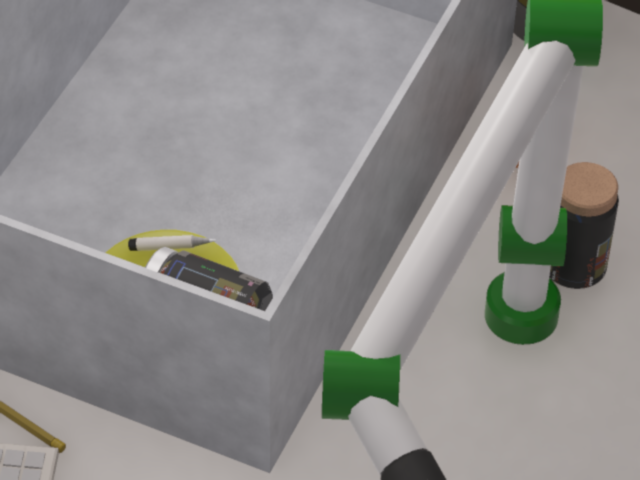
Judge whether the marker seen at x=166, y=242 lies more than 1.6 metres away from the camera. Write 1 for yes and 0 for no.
1
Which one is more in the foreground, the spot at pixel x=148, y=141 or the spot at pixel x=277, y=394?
the spot at pixel x=277, y=394
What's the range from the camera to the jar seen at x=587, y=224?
2.06 metres
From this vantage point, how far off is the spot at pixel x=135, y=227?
2.17 metres
